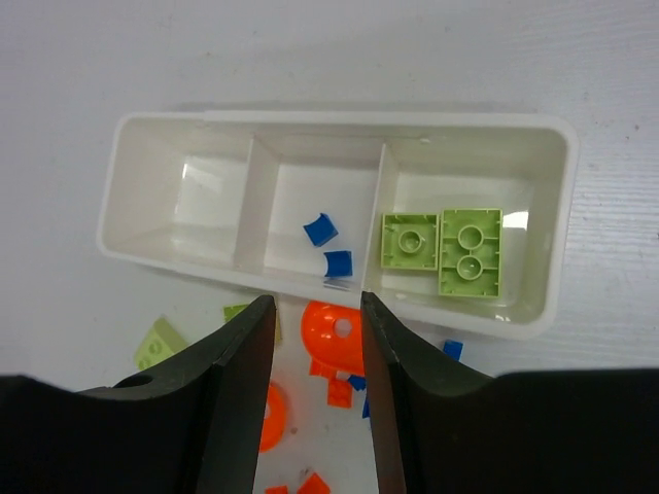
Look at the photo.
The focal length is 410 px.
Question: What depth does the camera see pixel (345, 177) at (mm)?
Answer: about 269mm

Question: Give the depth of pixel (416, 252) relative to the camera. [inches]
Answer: about 8.9in

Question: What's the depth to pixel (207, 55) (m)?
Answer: about 0.328m

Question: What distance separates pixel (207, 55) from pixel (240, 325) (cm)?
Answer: about 29.3cm

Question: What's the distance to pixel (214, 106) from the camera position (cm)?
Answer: about 32.1cm

